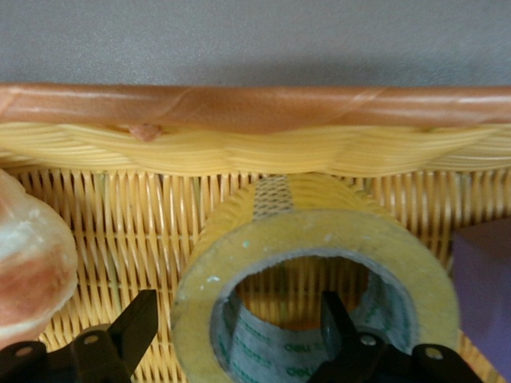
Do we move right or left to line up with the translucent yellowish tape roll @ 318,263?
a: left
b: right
b
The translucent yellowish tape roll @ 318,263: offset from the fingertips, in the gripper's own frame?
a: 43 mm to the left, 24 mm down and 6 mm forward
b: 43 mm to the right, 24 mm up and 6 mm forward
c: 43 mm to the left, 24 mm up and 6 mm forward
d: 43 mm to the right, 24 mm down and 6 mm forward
b
